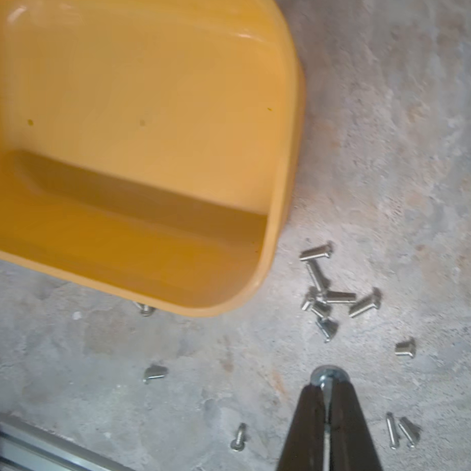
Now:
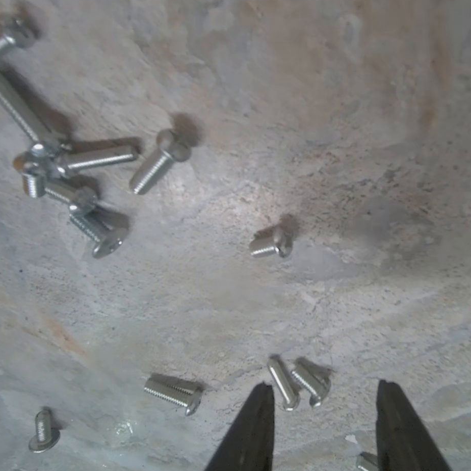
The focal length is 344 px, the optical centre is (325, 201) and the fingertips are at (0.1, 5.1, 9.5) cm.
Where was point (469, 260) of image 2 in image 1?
out of view
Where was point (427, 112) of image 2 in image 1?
out of view
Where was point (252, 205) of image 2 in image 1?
[399, 330]
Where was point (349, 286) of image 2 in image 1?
[438, 379]
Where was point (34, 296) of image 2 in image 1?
[273, 355]
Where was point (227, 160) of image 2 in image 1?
[392, 309]
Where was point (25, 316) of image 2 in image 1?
[262, 365]
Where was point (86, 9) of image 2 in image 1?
[354, 247]
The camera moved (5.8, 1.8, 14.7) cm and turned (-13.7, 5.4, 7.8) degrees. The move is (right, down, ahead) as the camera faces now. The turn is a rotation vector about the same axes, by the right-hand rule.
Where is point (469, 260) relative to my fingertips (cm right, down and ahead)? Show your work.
Same point in image 1: out of view, so can't triangulate
Depth ≈ 11.4 cm
Right of the camera ≈ 4.8 cm
Down from the camera ≈ 1.8 cm
From the fingertips = (right, down, depth) − fingertips = (4.8, 1.8, 11.4) − (0.1, 5.1, 9.5) = (4.7, -3.3, 1.9) cm
Is that point where the fingertips would close? no
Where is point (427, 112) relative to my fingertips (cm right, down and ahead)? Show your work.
Same point in image 1: out of view, so can't triangulate
Depth ≈ 9.3 cm
Right of the camera = (x − centre x) × depth ÷ focal length = (427 − 325) × 9.3 ÷ 344 = 2.8 cm
Down from the camera = (y − centre y) × depth ÷ focal length = (112 − 201) × 9.3 ÷ 344 = -2.4 cm
From the fingertips = (right, down, depth) − fingertips = (2.8, -2.4, 9.3) − (0.1, 5.1, 9.5) = (2.7, -7.5, -0.2) cm
Is that point where the fingertips would close? no
